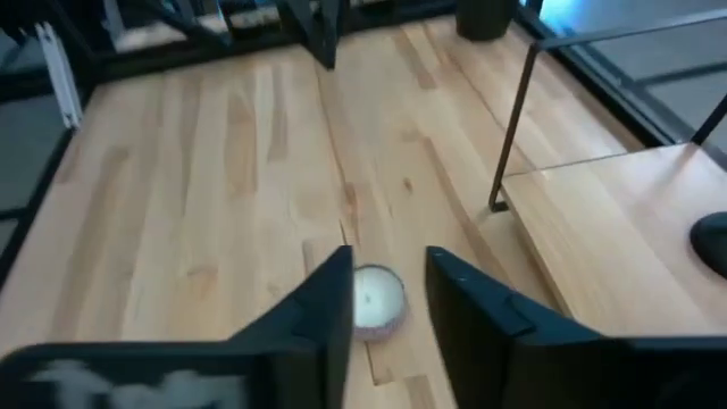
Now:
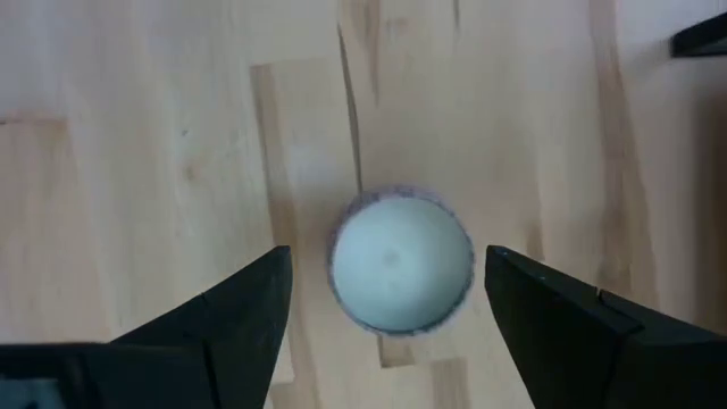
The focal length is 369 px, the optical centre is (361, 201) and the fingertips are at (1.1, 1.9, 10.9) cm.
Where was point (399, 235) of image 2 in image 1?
[370, 287]
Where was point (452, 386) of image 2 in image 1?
[422, 398]
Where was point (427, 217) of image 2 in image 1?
[382, 277]
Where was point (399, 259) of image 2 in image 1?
[371, 299]
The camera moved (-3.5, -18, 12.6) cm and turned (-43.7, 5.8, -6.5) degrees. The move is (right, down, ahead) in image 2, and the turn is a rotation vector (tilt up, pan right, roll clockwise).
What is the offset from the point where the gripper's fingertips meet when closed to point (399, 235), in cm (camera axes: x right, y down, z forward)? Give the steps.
Match in image 1: (370, 287)
Lens distortion: small
With the camera's turn undone = (370, 287) rotated by (43.7, -5.8, 6.5) degrees = (337, -19)
Disparity in y = -19 - 235 = -254 px
Pixels from centre = -19 - 201 = -220 px
Depth = (focal length * move down - pixels from centre * move ahead) / disparity = (369 * (-18) - (-220) * 12.6) / (-254) = (-6642 - (-2772)) / (-254) = -3870 / (-254) = 15.2 cm
Right of the camera = (x - centre x) * depth / focal length = (399 - 361) * 15.2 / 369 = 1.6 cm
Down from the camera = (y - centre y) * depth / focal length = (235 - 201) * 15.2 / 369 = 1.4 cm
From the fingertips = (right, down, depth) - fingertips = (1.6, 1.4, 15.2) - (1.1, 1.9, 10.9) = (0.5, -0.5, 4.3) cm
Between the fingers? no
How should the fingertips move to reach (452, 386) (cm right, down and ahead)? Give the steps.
Match in image 1: (422, 398)
Lens distortion: small
With the camera's turn undone = (422, 398) rotated by (43.7, -5.8, 6.5) degrees = (374, 101)
Disparity in y = 101 - 386 = -285 px
Pixels from centre = 101 - 201 = -100 px
Depth = (focal length * move down - pixels from centre * move ahead) / disparity = (369 * (-18) - (-100) * 12.6) / (-285) = (-6642 - (-1260)) / (-285) = -5382 / (-285) = 18.9 cm
Right of the camera = (x - centre x) * depth / focal length = (452 - 361) * 18.9 / 369 = 4.7 cm
Down from the camera = (y - centre y) * depth / focal length = (386 - 201) * 18.9 / 369 = 9.5 cm
From the fingertips = (right, down, depth) - fingertips = (4.7, 9.5, 18.9) - (1.1, 1.9, 10.9) = (3.6, 7.6, 8.0) cm
Between the fingers? no
